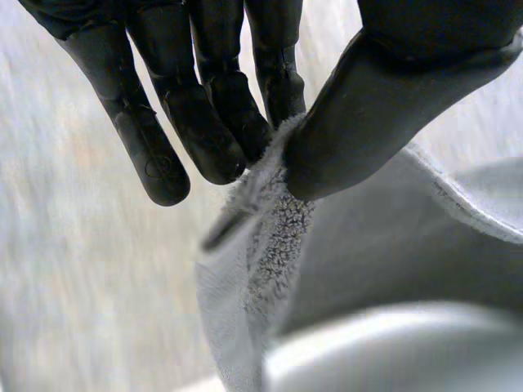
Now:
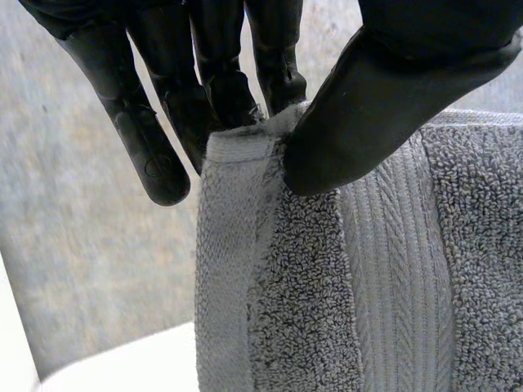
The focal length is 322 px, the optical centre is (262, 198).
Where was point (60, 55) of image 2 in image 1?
[53, 60]
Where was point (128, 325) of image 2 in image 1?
[138, 384]
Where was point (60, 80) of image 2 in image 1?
[53, 89]
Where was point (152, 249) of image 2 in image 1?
[165, 287]
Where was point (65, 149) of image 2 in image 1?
[60, 169]
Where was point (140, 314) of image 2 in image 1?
[153, 370]
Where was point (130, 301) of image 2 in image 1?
[140, 353]
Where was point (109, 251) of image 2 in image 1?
[113, 292]
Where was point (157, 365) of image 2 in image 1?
out of view
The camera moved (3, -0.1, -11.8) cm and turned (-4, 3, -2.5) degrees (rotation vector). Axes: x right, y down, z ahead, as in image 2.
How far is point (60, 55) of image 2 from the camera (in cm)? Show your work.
Match in image 1: (53, 60)
Lens distortion: small
Without the rotation = (53, 60) rotated by (4, -3, 2.5) degrees = (27, 17)
Shift in y = 17 - 55 = -38 px
Pixels from centre = 17 - 198 = -181 px
Depth = (focal length × move down - pixels from centre × move ahead) / shift = (322 × (-0.1) - (-181) × (-11.8)) / (-38) = (-32.2 - 2135.8) / (-38) = -2168 / (-38) = 57.1 cm
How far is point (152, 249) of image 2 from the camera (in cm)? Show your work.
Match in image 1: (165, 287)
Lens distortion: small
Without the rotation = (165, 287) rotated by (4, -3, 2.5) degrees = (145, 260)
Shift in y = 260 - 249 = 11 px
Pixels from centre = 260 - 198 = 62 px
Depth = (focal length × move down - pixels from centre × move ahead) / shift = (322 × (-0.1) - 62 × (-11.8)) / 11 = (-32.2 - (-731.6)) / 11 = 699.4 / 11 = 63.6 cm
